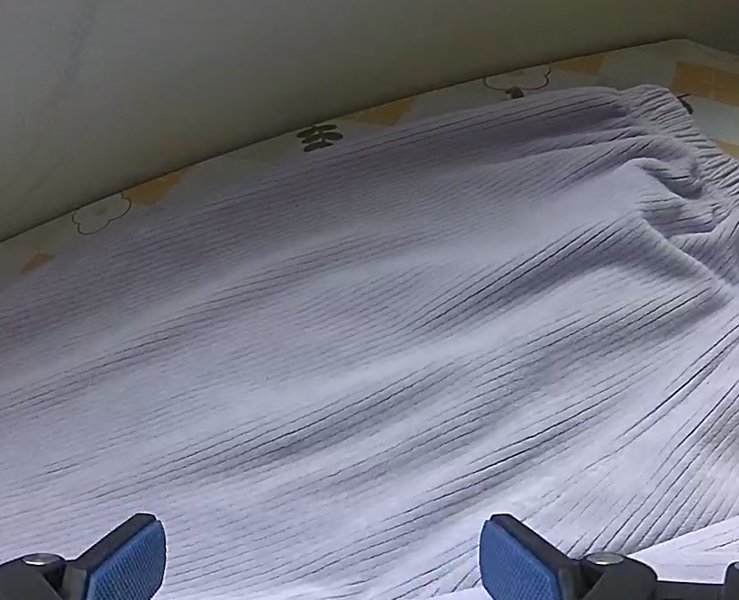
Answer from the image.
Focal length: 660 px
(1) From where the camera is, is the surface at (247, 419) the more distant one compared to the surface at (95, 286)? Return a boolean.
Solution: False
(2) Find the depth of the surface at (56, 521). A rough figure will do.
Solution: 9 inches.
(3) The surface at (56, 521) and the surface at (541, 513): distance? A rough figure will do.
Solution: 7 inches.
